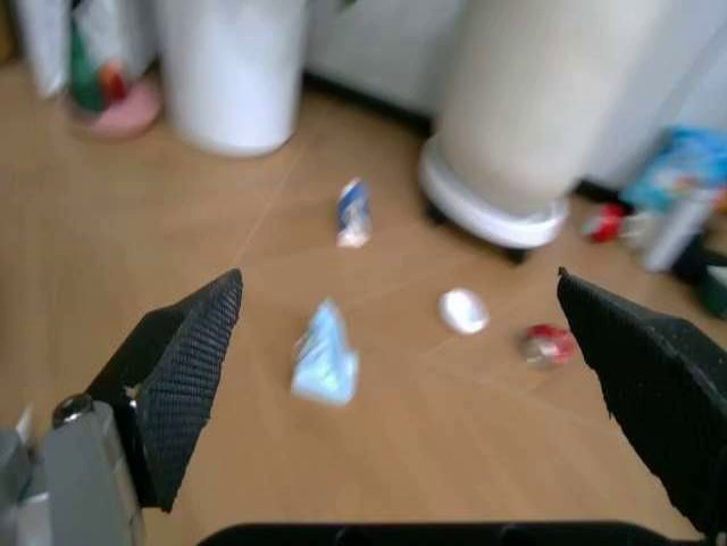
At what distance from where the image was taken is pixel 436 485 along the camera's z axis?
0.55 metres

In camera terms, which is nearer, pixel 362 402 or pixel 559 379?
pixel 362 402

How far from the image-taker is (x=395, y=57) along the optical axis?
1266 mm

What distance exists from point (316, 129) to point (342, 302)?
591 millimetres

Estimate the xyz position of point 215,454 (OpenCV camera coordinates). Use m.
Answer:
(-0.201, 0.189, 0.502)

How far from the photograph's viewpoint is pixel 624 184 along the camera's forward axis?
1.29 metres

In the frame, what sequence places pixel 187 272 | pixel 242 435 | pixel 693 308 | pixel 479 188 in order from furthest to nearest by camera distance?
pixel 693 308 → pixel 479 188 → pixel 187 272 → pixel 242 435

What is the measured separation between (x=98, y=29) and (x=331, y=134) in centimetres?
63.1

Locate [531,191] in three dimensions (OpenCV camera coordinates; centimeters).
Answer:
(39.7, -14.2, 83.2)

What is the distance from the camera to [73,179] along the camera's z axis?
764mm

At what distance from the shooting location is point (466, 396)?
0.67m

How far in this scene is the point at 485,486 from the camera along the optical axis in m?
0.57

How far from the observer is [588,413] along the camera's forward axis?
71.1 centimetres

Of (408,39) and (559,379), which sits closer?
(559,379)

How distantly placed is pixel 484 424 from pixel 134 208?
764 mm

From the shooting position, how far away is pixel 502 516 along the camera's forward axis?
1.784 feet

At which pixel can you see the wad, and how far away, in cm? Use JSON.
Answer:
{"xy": [326, 356], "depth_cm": 60.0}

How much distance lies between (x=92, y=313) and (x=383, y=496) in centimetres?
51.2
